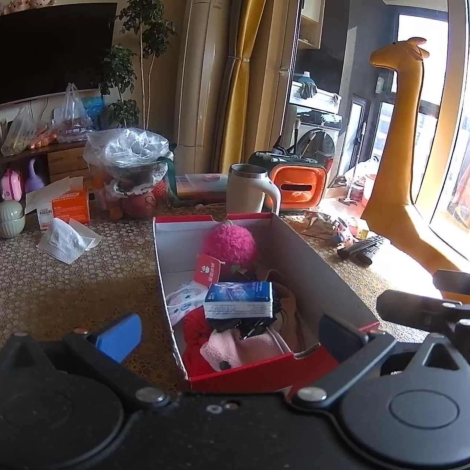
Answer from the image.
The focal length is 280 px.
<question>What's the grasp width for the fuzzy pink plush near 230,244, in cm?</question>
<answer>8.0 centimeters, roughly.</answer>
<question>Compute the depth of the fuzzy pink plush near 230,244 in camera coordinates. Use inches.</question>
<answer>Maybe 15.8 inches.</answer>
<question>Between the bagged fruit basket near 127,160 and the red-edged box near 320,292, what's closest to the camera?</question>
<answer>The closer one is the red-edged box.</answer>
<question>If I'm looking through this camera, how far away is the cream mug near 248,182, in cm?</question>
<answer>Its depth is about 58.6 centimeters.</answer>
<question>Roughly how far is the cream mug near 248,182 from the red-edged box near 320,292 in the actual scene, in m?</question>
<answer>That's roughly 0.319 meters.</answer>
